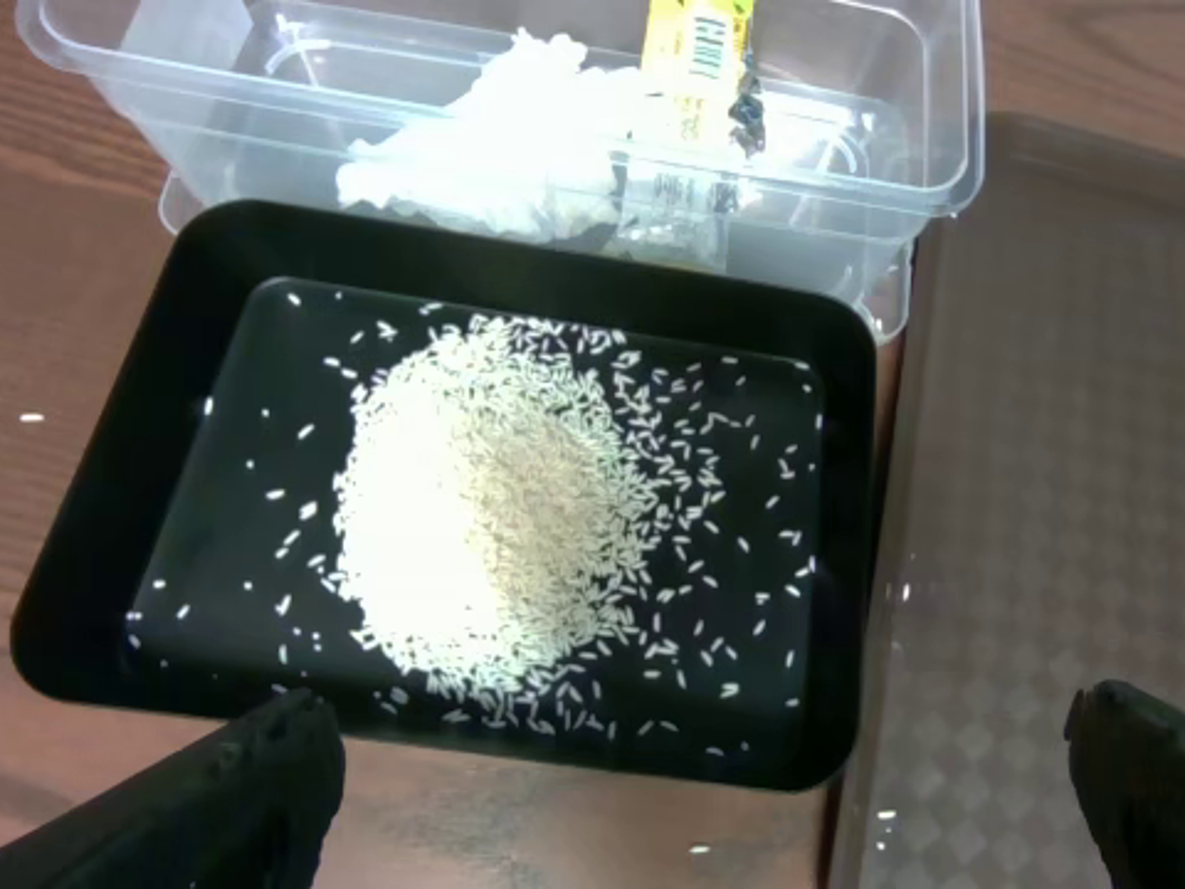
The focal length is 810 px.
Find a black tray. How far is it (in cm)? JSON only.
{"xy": [169, 519], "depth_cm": 30.2}
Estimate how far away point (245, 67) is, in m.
0.363
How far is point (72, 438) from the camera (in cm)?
31.2
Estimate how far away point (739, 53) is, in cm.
33.7
